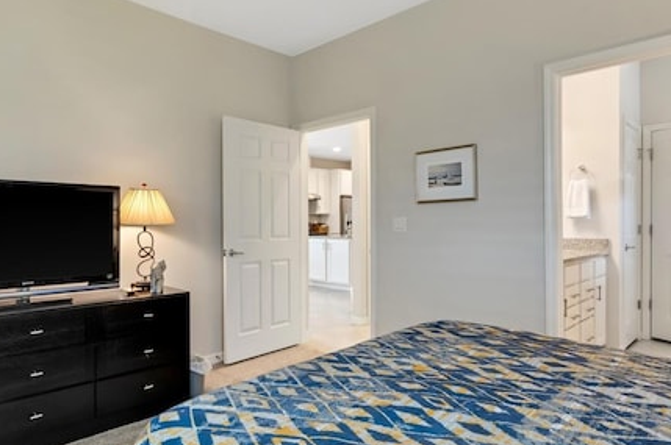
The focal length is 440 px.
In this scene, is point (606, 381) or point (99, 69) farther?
point (99, 69)

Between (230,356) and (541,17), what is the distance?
10.8ft

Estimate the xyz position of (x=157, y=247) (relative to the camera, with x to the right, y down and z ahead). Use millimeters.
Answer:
(-1342, 183, 3209)

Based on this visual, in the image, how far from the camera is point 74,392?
2.35 m

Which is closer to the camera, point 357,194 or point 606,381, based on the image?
point 606,381

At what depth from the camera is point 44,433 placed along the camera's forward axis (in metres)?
2.24

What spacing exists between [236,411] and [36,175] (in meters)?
2.33

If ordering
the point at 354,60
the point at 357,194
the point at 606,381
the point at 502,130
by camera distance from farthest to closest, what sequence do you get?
the point at 357,194 → the point at 354,60 → the point at 502,130 → the point at 606,381

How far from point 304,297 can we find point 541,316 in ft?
7.09

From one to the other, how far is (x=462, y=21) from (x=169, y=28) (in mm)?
2193

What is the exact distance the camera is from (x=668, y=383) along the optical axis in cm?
139

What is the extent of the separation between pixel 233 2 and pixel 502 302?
9.27ft

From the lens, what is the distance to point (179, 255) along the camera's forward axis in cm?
335

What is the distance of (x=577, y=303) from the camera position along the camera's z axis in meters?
3.33

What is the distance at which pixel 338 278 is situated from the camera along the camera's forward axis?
24.9 ft

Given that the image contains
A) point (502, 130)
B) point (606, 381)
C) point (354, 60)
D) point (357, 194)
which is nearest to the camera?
point (606, 381)

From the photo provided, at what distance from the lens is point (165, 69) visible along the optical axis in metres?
3.26

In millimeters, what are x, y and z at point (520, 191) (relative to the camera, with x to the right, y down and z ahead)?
(1156, -205, 2853)

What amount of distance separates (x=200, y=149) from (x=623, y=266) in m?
3.84

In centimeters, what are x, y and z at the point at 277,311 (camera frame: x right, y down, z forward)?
(-54, 80, 399)

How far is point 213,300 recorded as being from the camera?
3.60 metres

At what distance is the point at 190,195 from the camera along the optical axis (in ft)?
11.3

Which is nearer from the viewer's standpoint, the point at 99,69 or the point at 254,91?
the point at 99,69
